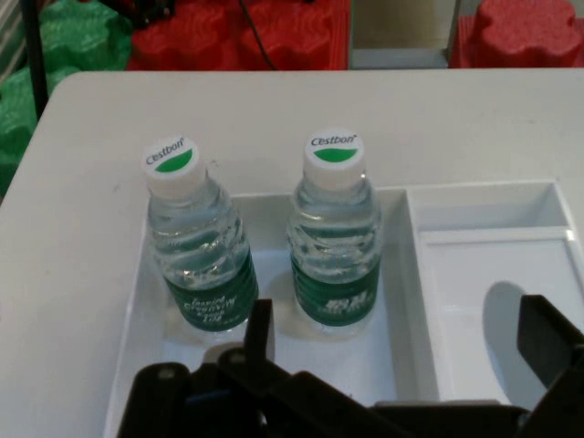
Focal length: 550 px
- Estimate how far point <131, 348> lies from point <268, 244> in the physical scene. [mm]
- Close to 147 millimetres.
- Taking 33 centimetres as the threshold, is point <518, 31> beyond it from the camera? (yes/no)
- yes
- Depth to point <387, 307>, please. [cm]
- Around 43.3 centimetres.
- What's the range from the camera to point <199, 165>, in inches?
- 11.4 inches.
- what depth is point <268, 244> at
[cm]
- Its depth is about 46.2 centimetres.
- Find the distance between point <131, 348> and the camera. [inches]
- Point <131, 348> sits about 14.1 inches away.
